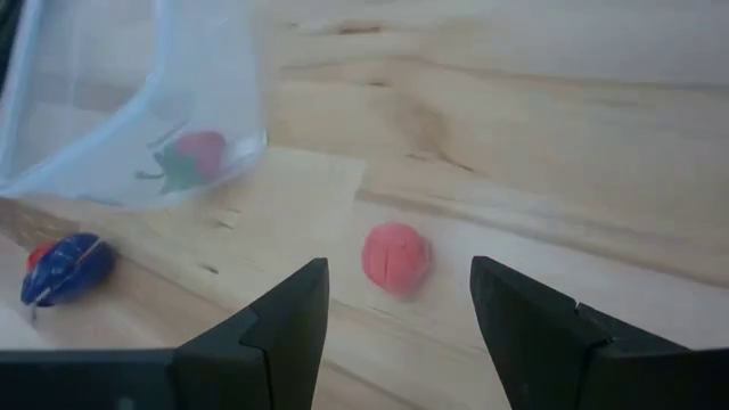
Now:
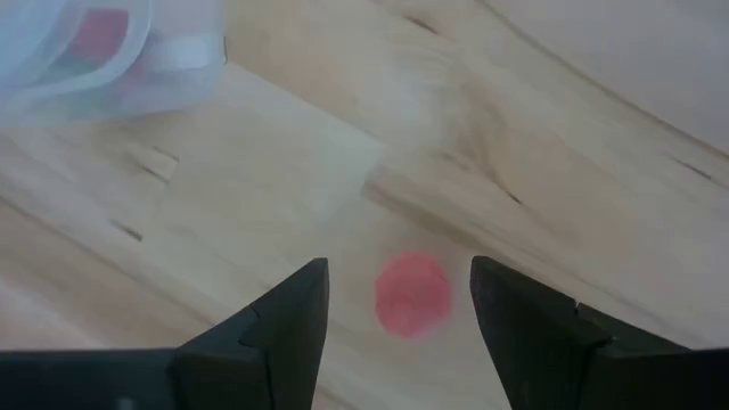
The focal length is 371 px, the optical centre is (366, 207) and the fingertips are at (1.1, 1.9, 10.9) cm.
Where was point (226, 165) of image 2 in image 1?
[269, 207]
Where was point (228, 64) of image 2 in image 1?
[268, 145]
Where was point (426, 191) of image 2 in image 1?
[400, 184]
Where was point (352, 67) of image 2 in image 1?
[341, 122]
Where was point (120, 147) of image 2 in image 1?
[205, 213]
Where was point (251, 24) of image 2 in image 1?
[280, 119]
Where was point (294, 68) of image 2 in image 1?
[307, 134]
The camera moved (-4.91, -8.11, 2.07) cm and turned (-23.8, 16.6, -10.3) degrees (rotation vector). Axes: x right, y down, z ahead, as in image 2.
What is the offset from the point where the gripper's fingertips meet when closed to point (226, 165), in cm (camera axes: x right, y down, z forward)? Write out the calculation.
Match in image 1: (269, 207)
Lens distortion: small
Corrected for the turn = (269, 207) rotated by (23.8, -16.6, 10.3) degrees = (139, -4)
Shift in y = -4 - 165 = -169 px
Pixels from centre = -4 - 207 = -211 px
Depth = (focal length · move down - pixels from centre · move ahead) / shift = (371 · (-8.11) - (-211) · 2.07) / (-169) = (-3008.81 - (-436.77)) / (-169) = -2572.04 / (-169) = 15.2 cm
Right of the camera = (x - centre x) · depth / focal length = (226 - 366) · 15.2 / 371 = -5.7 cm
Down from the camera = (y - centre y) · depth / focal length = (165 - 207) · 15.2 / 371 = -1.7 cm
From the fingertips = (right, down, depth) - fingertips = (-5.7, -1.7, 15.2) - (1.1, 1.9, 10.9) = (-6.8, -3.6, 4.3) cm
Between the fingers? no
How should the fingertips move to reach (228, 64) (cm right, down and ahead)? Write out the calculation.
Match in image 1: (268, 145)
Lens distortion: small
Corrected for the turn = (268, 145) rotated by (23.8, -16.6, 10.3) degrees = (137, -98)
Shift in y = -98 - 64 = -162 px
Pixels from centre = -98 - 207 = -305 px
Depth = (focal length · move down - pixels from centre · move ahead) / shift = (371 · (-8.11) - (-305) · 2.07) / (-162) = (-3008.81 - (-631.35)) / (-162) = -2377.46 / (-162) = 14.7 cm
Right of the camera = (x - centre x) · depth / focal length = (228 - 366) · 14.7 / 371 = -5.5 cm
Down from the camera = (y - centre y) · depth / focal length = (64 - 207) · 14.7 / 371 = -5.7 cm
From the fingertips = (right, down, depth) - fingertips = (-5.5, -5.7, 14.7) - (1.1, 1.9, 10.9) = (-6.6, -7.6, 3.8) cm
Between the fingers? no
